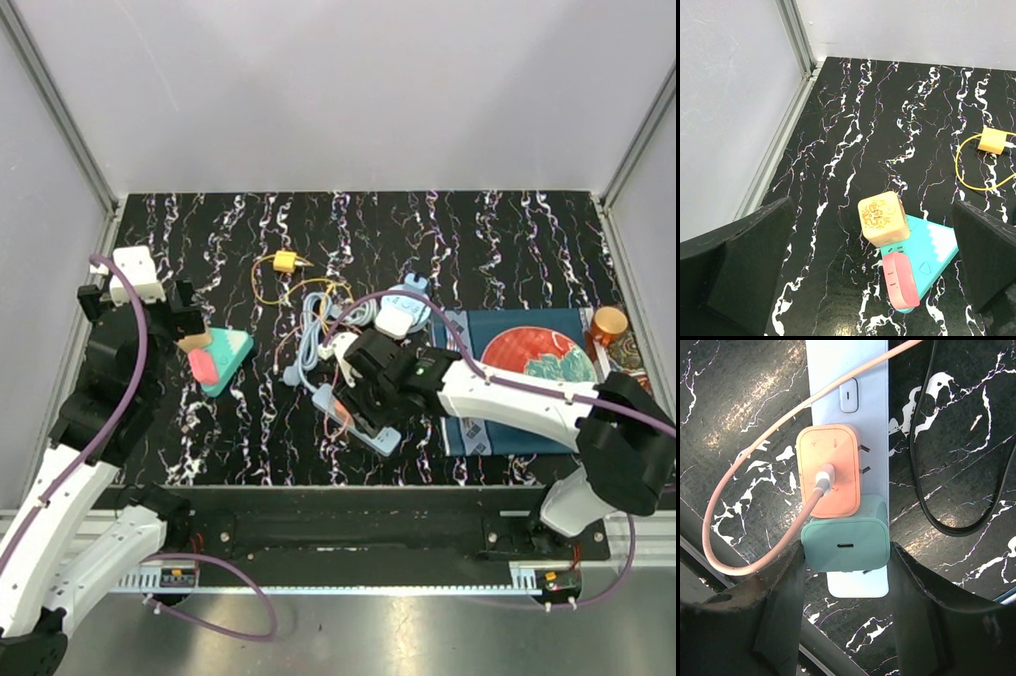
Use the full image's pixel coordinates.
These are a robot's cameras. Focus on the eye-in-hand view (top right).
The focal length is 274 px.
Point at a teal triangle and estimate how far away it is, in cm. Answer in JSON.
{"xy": [932, 245], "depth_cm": 38.2}
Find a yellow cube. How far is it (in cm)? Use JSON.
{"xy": [882, 218], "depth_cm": 35.8}
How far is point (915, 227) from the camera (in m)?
0.40
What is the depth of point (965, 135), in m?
0.53
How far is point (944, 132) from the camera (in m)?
0.54
